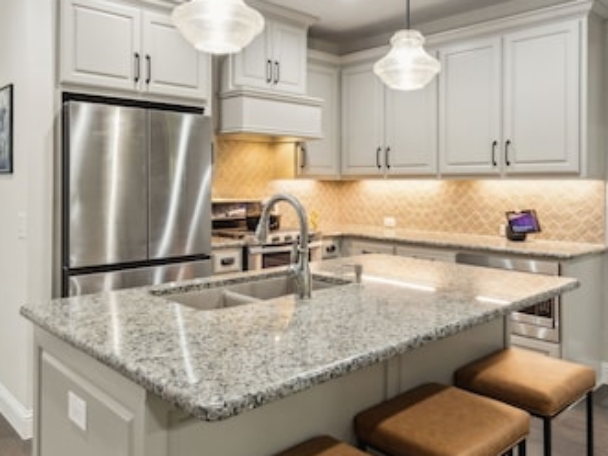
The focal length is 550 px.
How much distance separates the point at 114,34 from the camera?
3188mm

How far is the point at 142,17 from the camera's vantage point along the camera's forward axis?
3.31 metres

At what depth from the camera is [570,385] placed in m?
2.14

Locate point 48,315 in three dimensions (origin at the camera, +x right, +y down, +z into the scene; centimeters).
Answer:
(-80, 27, 175)

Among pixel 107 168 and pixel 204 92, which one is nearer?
pixel 107 168

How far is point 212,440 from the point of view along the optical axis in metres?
1.49

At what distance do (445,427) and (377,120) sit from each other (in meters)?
3.56

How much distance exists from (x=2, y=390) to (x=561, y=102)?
13.2ft

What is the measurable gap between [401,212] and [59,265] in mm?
3153

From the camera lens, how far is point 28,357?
10.0 ft

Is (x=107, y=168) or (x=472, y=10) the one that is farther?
(x=472, y=10)

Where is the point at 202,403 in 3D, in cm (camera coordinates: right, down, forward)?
(-20, 34, 111)

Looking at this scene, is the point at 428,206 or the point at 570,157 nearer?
the point at 570,157

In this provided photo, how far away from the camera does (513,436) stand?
1.84 meters

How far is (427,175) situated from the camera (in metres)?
4.61

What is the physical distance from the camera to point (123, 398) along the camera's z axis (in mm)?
1402

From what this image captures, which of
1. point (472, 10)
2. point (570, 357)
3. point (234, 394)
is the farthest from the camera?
point (472, 10)

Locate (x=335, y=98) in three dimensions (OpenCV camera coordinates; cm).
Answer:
(30, -125, 520)

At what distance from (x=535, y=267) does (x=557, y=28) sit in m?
1.64

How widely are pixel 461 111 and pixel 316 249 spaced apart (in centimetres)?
163

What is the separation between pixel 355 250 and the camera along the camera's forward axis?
4863 millimetres

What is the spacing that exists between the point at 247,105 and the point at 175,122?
908mm

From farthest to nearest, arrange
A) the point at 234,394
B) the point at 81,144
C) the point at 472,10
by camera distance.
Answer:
the point at 472,10 > the point at 81,144 > the point at 234,394
